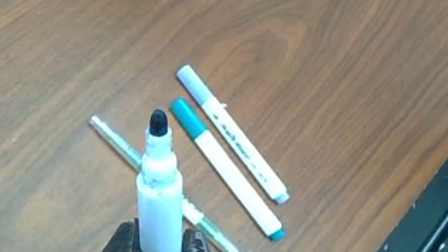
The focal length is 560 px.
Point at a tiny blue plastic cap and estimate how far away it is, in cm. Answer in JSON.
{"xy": [182, 113], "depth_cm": 39.8}
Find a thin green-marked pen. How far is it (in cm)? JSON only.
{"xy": [192, 214], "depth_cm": 37.8}
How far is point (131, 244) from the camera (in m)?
0.12
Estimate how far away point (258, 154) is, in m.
0.41
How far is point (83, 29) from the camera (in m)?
0.40
